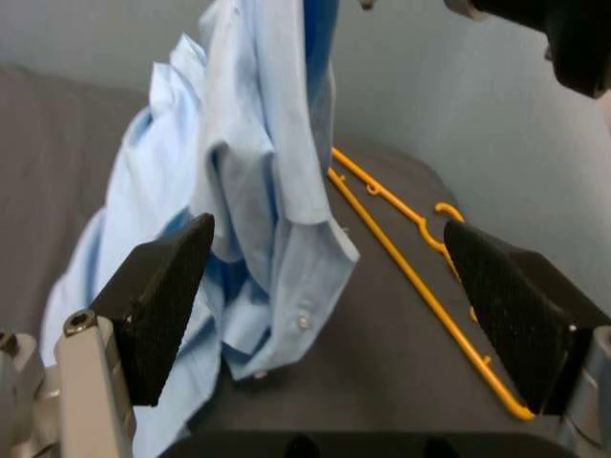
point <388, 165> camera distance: 63.1 centimetres
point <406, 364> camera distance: 37.8 centimetres
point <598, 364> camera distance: 7.1 centimetres
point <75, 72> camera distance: 55.2 centimetres
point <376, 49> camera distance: 62.7 centimetres
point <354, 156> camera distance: 60.6 centimetres
